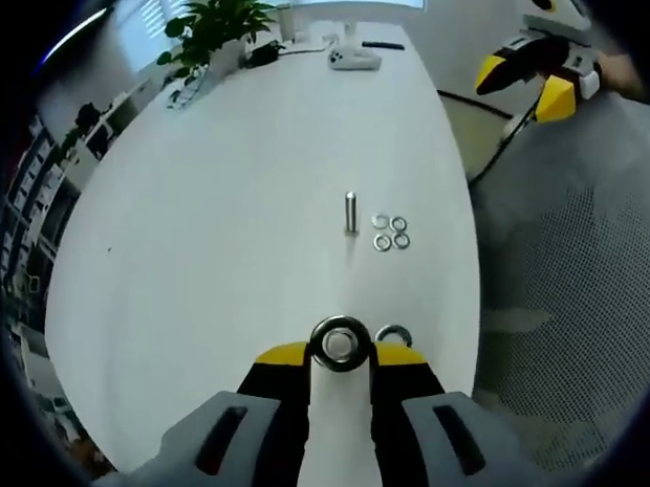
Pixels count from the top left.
If I'm looking through this camera, how far away is the spot at pixel (193, 168)? Answer in cm. Roughly is fine.
=> ~32 centimetres
The spot at pixel (462, 317) nearer to the lens than the spot at pixel (339, 363)? Answer yes or no.
=> no
What's the depth of the spot at pixel (325, 427) in this frame? Answer in cm. Roughly is fine.
=> ~15 centimetres
What's the camera's distance to the spot at pixel (512, 270)? Answer in cm. Roughly is fine.
=> ~18 centimetres
